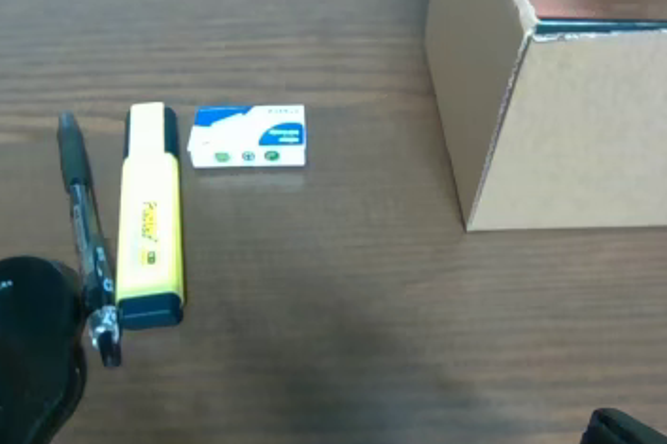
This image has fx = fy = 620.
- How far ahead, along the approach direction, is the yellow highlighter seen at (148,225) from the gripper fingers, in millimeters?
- Roughly 152 millimeters
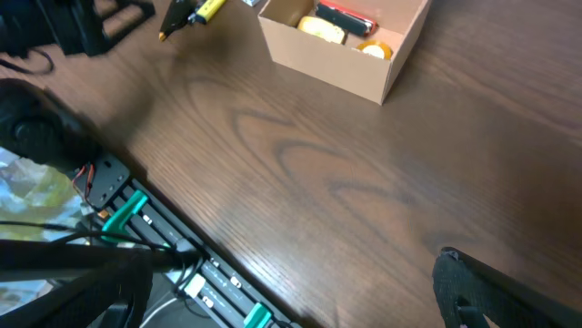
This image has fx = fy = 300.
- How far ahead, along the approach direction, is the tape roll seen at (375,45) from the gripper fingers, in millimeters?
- Roughly 403 millimeters
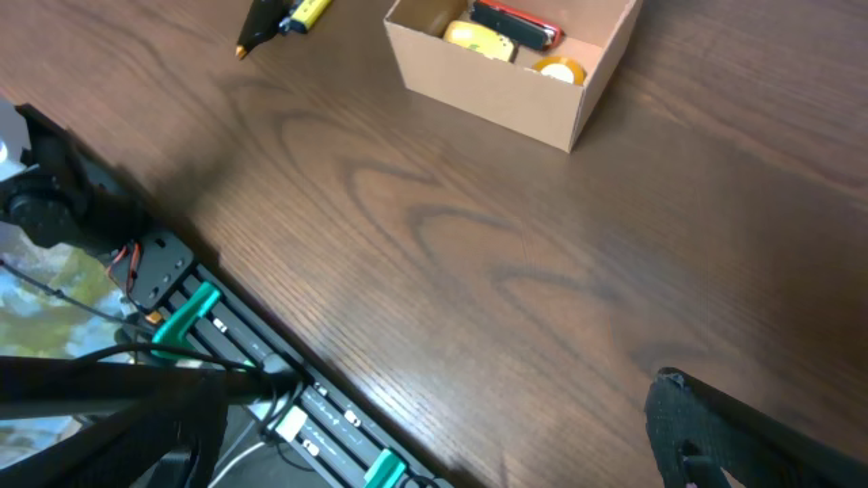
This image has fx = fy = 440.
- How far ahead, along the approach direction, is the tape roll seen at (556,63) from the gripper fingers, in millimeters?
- Roughly 402 millimeters
